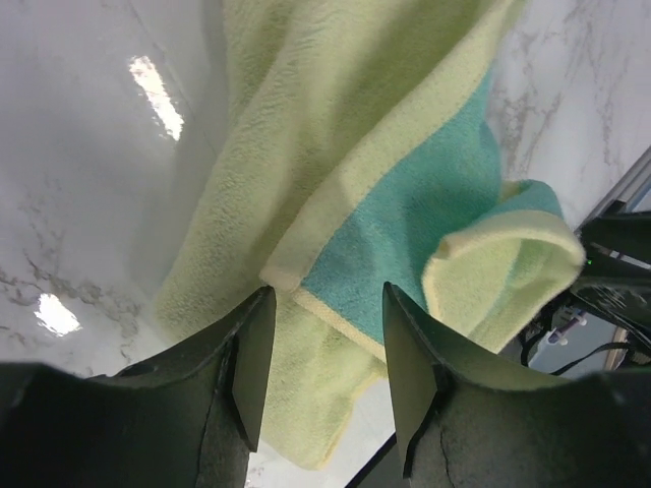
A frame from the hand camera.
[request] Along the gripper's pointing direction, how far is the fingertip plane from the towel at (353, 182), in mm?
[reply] Estimated 27 millimeters.
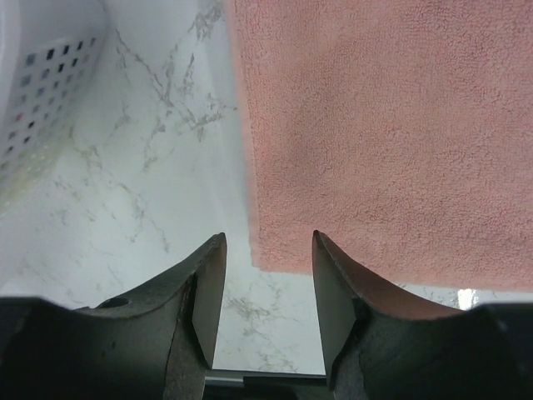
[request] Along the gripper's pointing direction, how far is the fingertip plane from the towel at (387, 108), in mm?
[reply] Estimated 74 millimeters.
